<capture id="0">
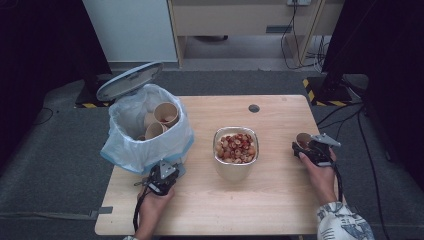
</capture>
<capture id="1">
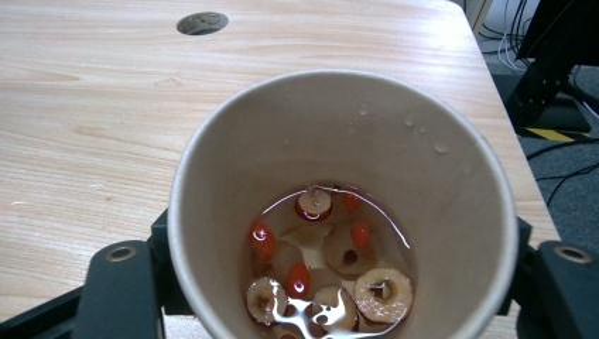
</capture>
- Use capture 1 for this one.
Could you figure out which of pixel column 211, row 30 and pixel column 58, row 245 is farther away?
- pixel column 211, row 30
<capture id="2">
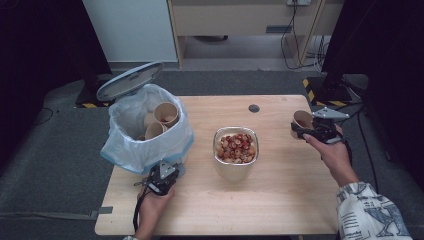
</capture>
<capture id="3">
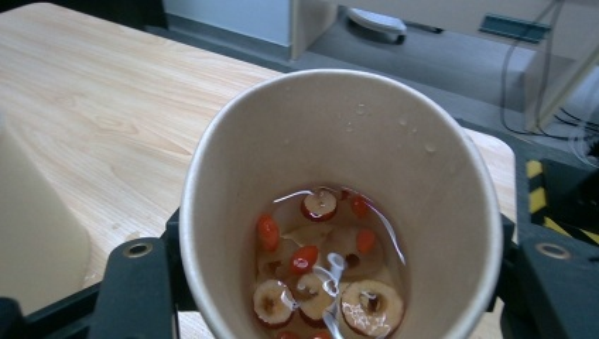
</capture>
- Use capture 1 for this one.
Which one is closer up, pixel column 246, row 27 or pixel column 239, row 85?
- pixel column 239, row 85
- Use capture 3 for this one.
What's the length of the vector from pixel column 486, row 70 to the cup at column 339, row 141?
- 1.888 meters
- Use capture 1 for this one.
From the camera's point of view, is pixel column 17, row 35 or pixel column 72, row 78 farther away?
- pixel column 17, row 35
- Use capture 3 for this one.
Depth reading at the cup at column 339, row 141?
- 0.125 meters
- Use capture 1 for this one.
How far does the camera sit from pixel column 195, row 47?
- 0.267 meters
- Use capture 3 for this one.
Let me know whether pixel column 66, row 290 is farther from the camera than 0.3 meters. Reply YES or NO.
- NO
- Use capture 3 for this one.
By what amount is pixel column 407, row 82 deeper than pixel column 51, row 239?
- 1.331 meters
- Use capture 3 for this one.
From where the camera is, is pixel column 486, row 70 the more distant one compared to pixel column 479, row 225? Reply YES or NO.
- YES
